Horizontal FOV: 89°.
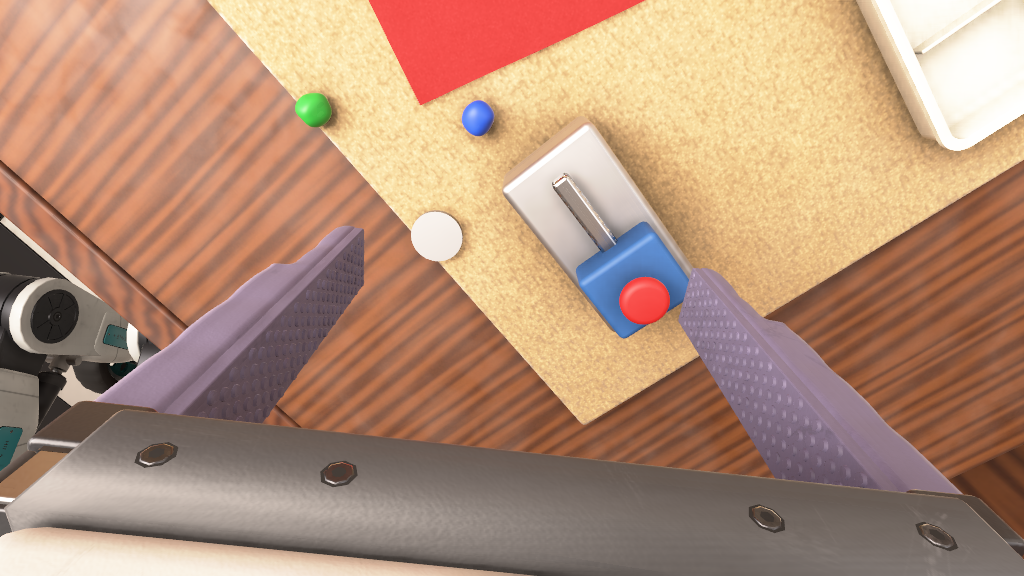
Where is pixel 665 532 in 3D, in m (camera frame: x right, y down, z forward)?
(0.020, 0.032, 0.067)

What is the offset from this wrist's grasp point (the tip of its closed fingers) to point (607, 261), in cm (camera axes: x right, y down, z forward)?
(5.1, -1.1, 10.3)

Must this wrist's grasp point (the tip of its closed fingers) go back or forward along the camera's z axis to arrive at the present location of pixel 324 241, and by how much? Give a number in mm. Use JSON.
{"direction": "back", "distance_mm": 25}

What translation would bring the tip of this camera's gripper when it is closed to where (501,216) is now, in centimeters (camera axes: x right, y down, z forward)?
(-1.3, -4.8, 17.5)

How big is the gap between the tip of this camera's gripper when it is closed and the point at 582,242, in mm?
137

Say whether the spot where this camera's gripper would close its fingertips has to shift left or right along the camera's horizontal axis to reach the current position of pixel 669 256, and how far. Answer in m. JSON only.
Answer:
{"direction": "right", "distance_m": 0.087}

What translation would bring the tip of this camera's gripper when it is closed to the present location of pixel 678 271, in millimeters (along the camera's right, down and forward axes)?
(93, -5, 101)

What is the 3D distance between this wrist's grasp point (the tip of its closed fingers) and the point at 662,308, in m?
0.118

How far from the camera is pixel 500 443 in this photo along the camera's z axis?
1.576ft

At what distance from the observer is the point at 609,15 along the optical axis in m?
0.330

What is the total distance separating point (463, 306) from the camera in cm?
42.7

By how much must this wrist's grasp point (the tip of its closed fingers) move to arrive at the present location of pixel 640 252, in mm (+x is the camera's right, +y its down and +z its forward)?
(69, -16, 96)

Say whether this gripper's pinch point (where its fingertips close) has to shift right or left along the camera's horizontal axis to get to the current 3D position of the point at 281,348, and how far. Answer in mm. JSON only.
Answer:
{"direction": "left", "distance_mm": 64}

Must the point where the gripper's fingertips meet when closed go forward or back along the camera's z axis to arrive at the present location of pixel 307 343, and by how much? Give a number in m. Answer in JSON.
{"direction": "back", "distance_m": 0.057}

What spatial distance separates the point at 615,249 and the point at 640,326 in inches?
1.99

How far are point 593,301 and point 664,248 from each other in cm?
5.2

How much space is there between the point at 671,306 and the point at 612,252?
49 millimetres

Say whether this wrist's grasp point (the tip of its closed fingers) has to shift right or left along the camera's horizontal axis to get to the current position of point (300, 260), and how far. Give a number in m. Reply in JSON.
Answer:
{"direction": "left", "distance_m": 0.072}

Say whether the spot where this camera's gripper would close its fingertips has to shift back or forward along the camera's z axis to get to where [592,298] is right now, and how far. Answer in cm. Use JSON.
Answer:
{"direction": "forward", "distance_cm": 10.9}

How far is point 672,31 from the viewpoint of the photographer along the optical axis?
334 millimetres
